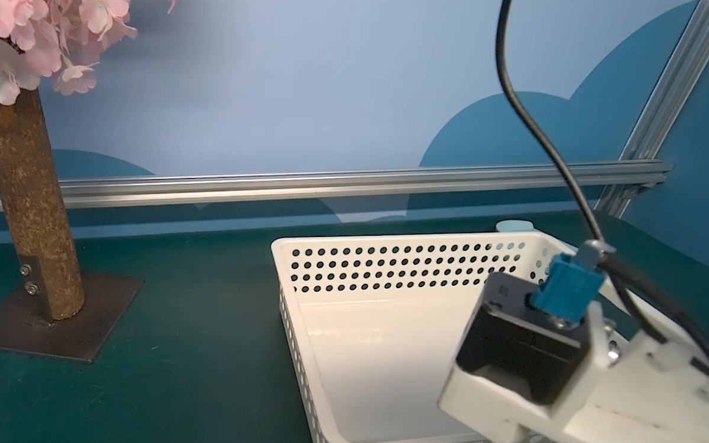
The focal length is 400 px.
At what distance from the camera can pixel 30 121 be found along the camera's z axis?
285mm

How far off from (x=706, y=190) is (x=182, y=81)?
81.7cm

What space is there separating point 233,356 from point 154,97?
0.345 meters

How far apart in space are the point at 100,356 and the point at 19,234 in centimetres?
12.8

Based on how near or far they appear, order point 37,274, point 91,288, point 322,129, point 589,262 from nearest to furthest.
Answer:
point 589,262 → point 37,274 → point 91,288 → point 322,129

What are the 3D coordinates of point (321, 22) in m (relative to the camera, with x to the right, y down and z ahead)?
(-0.050, -0.238, 0.556)

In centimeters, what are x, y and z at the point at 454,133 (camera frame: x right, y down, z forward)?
(14.9, -12.5, 70.8)

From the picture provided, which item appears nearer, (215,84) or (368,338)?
(368,338)

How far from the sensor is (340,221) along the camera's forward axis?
682 millimetres

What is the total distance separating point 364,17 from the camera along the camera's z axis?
57.5 centimetres

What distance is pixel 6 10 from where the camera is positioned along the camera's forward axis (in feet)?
0.692

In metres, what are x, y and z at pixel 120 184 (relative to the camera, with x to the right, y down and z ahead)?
(-0.308, -0.048, 0.486)

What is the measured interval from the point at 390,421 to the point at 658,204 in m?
0.712

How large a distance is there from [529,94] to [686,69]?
0.806ft

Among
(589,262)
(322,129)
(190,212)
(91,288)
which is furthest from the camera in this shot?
(322,129)

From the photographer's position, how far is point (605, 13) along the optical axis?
28.14 inches

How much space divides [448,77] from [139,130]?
0.454 metres

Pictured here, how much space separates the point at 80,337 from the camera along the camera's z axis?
34.0 cm

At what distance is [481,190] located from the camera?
766mm

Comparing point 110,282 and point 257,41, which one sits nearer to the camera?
point 110,282

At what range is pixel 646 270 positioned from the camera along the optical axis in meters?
0.665

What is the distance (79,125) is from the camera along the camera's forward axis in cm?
48.1

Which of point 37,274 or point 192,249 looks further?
point 192,249
